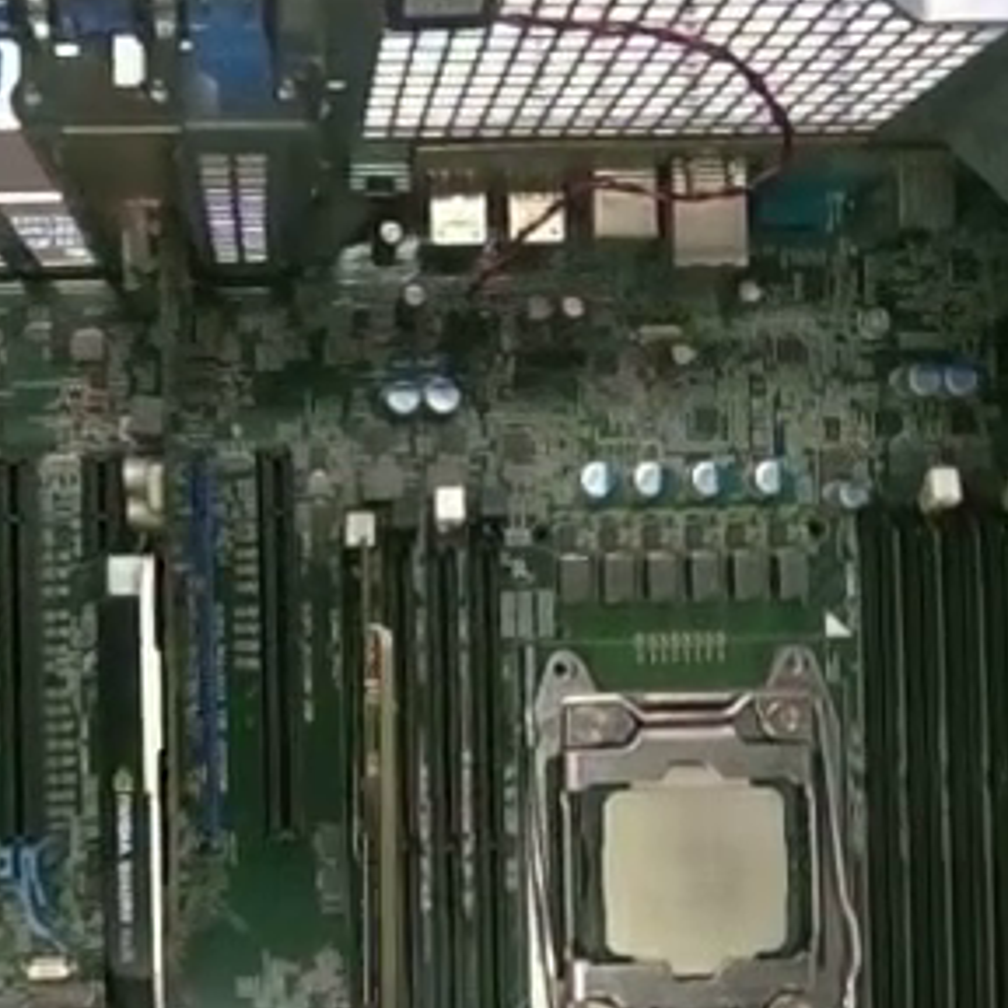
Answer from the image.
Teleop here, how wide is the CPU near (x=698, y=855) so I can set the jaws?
45 millimetres
